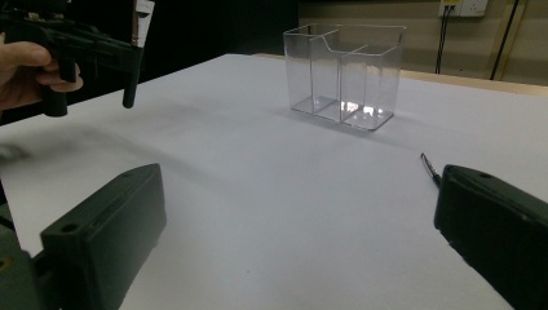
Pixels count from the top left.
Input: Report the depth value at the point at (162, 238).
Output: 8.7 in
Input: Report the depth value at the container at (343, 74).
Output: 12.0 in
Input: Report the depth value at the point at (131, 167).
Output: 12.4 in
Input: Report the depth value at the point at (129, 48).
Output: 11.0 in
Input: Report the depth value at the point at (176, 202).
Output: 10.1 in
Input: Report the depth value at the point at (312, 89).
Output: 13.6 in
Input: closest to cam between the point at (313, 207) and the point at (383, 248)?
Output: The point at (383, 248)
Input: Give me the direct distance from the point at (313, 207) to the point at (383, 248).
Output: 2.4 in
